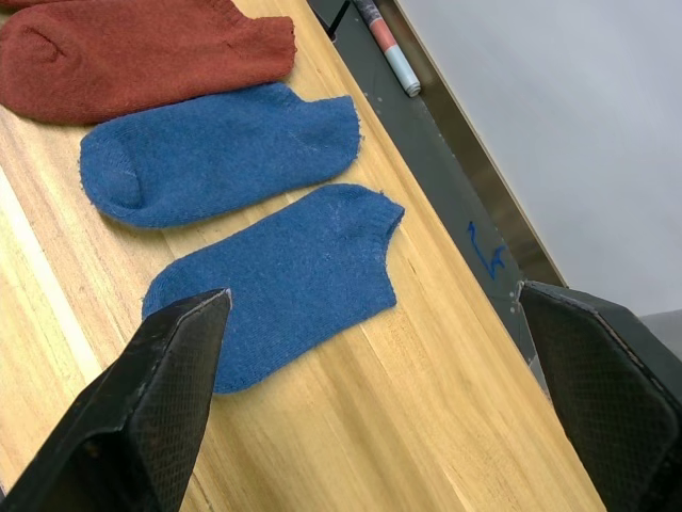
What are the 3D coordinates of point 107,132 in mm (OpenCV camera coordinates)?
(-131, -67, 228)

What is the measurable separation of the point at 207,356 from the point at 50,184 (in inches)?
7.69

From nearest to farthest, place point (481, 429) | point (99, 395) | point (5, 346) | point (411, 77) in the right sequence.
point (99, 395)
point (5, 346)
point (481, 429)
point (411, 77)

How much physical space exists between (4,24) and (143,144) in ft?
0.33

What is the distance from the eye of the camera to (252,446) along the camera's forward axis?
225mm

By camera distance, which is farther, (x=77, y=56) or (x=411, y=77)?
(x=411, y=77)

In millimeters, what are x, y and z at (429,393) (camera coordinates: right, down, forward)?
(56, 91, 271)

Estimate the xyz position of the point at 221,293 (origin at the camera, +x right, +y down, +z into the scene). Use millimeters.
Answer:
(-29, 10, 99)

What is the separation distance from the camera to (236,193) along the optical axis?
25.3cm

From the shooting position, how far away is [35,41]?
0.23m

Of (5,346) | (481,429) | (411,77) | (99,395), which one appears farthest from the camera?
(411,77)

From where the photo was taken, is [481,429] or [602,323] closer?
[602,323]

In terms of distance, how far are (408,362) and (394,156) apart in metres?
0.16

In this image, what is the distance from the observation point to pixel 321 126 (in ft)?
0.97

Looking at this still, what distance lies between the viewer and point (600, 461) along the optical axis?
73 millimetres

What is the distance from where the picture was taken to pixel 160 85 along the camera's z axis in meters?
0.26

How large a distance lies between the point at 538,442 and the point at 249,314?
21.6cm

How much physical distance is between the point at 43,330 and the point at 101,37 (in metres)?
0.18

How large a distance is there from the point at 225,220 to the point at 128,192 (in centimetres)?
5.5

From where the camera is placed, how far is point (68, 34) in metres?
0.24

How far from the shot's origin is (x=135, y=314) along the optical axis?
216 millimetres

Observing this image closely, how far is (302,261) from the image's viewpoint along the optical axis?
0.26m
